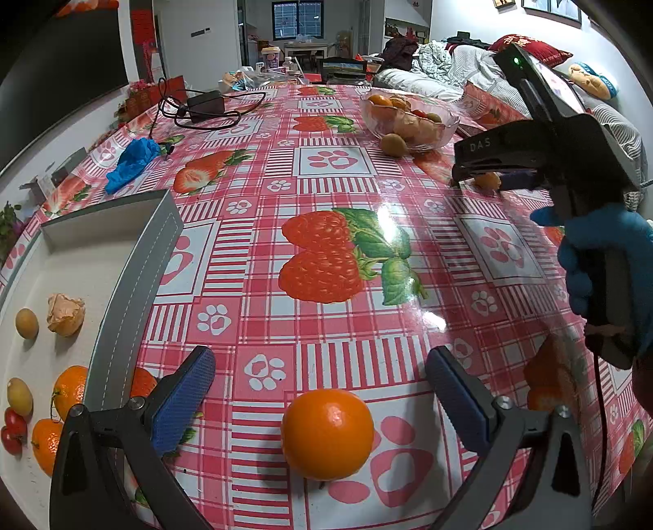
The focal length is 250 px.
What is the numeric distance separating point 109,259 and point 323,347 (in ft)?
0.586

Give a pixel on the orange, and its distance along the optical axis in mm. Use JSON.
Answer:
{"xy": [327, 433], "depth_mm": 66}

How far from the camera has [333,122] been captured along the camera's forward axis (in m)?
0.297

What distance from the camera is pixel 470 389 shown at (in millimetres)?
69

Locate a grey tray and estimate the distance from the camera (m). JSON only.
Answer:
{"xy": [134, 285], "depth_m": 0.108}

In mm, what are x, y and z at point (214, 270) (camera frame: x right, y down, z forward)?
(-64, -5, 142)

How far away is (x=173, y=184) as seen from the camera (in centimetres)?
20.8

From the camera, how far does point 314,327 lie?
0.122m

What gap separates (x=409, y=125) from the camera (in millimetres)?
217

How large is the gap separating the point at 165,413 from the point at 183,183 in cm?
21.8

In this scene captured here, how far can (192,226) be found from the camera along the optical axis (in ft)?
0.553

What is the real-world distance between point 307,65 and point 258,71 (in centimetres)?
439.6

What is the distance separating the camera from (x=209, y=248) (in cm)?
15.4

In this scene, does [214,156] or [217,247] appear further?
[214,156]

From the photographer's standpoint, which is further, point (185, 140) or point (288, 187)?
point (185, 140)

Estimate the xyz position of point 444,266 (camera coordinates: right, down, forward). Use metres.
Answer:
(0.078, -0.007, 0.145)

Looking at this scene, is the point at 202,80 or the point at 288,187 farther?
the point at 202,80

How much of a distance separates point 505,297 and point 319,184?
0.165m

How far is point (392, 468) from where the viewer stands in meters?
0.080
